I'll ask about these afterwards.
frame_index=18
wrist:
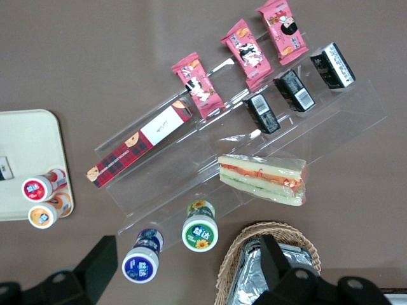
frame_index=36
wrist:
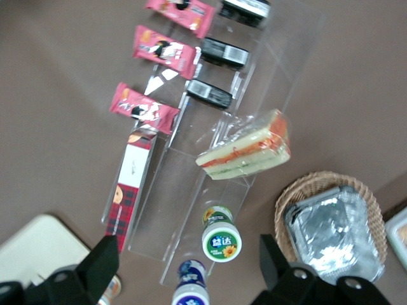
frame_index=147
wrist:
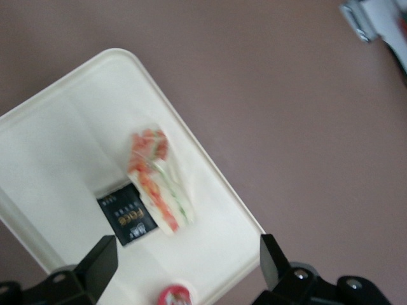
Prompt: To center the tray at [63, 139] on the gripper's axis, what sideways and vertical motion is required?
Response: 7.4 inches to the left / 1.9 inches up

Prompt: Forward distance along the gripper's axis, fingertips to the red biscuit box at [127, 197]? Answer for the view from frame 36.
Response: ~11.2 inches

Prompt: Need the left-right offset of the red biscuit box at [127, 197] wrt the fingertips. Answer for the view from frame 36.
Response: 5.3 inches to the left

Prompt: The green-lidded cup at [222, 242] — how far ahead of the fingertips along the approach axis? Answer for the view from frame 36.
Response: ~6.7 inches

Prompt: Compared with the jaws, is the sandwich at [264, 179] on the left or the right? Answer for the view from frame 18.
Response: right

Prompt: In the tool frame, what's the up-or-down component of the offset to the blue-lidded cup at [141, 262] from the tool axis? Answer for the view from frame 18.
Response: 5.6 inches down

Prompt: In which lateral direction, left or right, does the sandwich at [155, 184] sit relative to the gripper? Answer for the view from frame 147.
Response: left

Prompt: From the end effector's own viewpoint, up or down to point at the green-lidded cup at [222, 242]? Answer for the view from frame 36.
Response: down

